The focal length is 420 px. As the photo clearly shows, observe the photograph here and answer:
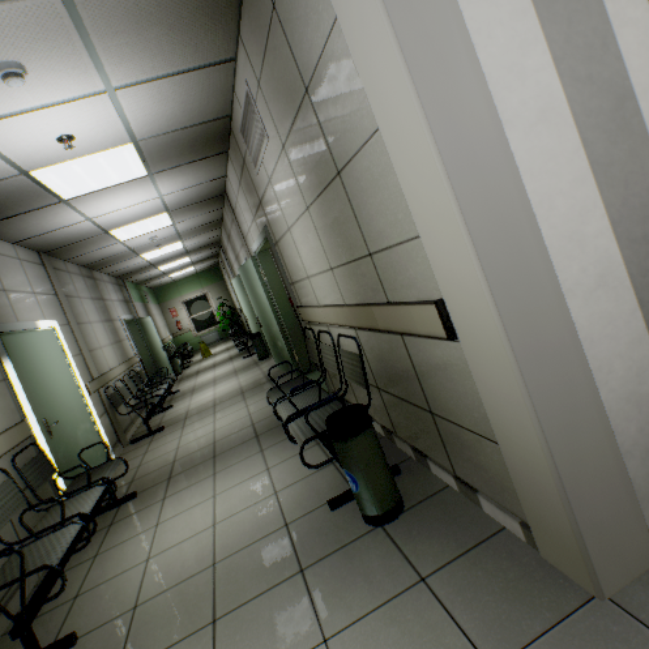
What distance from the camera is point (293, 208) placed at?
3432mm

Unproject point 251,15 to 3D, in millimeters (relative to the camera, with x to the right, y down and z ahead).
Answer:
(-469, -1984, 2515)

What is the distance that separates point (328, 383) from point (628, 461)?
137 inches

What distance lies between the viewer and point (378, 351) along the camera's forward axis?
9.54 feet

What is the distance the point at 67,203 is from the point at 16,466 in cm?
291

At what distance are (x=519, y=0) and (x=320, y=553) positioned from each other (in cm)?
279

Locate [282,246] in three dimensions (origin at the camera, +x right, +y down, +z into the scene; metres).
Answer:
(-0.45, -0.85, 4.41)

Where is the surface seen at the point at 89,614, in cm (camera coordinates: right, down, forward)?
(-149, 182, 277)

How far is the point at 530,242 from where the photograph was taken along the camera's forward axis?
1500mm

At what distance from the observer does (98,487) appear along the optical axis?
143 inches

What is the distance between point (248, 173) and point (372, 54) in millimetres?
3304

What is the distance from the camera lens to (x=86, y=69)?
2618 mm

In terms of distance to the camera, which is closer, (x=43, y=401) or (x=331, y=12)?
(x=331, y=12)

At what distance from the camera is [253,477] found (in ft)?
12.5

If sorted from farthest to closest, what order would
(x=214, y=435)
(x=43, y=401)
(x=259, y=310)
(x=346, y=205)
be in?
1. (x=259, y=310)
2. (x=214, y=435)
3. (x=43, y=401)
4. (x=346, y=205)

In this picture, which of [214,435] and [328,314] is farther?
[214,435]

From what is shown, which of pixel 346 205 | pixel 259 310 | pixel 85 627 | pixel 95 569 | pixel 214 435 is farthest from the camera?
pixel 259 310

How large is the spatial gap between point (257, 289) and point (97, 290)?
4224 mm

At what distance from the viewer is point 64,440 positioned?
4.82 metres

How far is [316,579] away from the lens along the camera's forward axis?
2.29 meters

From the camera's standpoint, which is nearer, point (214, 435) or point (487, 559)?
point (487, 559)

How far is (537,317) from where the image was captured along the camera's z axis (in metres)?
1.52

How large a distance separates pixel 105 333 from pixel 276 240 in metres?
5.25
